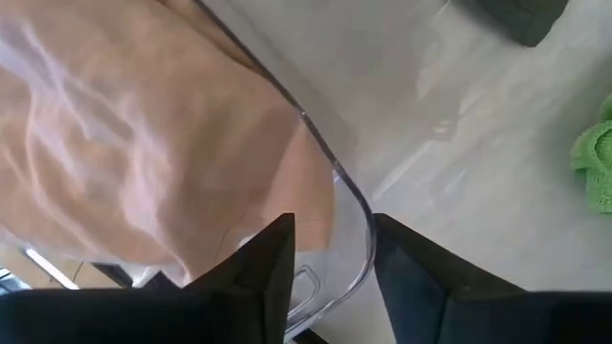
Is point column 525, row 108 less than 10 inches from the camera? Yep
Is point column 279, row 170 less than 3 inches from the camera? Nope
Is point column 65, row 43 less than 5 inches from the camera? Nope
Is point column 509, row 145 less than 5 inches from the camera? Nope
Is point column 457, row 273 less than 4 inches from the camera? Yep
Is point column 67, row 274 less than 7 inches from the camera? Nope
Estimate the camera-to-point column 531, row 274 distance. Estimated at 8.1 inches.
